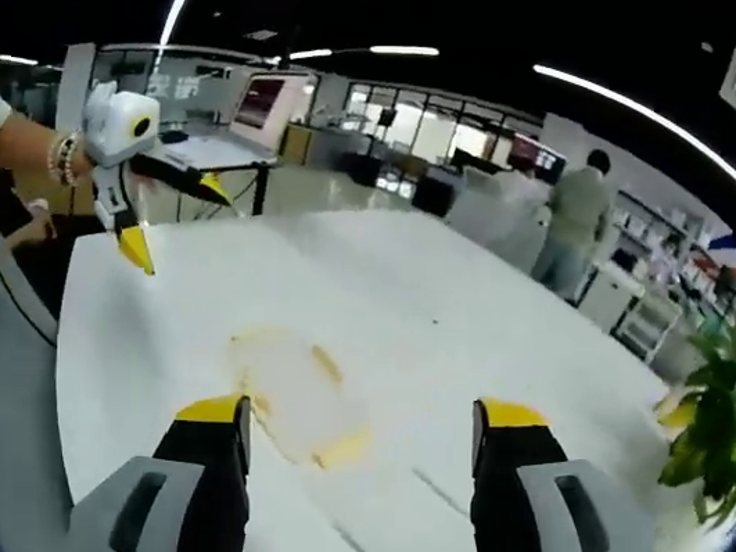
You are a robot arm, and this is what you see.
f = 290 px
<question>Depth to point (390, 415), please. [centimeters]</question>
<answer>32.4</answer>
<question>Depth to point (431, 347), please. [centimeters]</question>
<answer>45.9</answer>
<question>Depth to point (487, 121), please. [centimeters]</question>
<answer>489.2</answer>
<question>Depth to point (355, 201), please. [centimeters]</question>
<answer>392.2</answer>
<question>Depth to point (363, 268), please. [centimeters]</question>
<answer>62.9</answer>
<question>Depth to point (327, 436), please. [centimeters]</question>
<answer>27.6</answer>
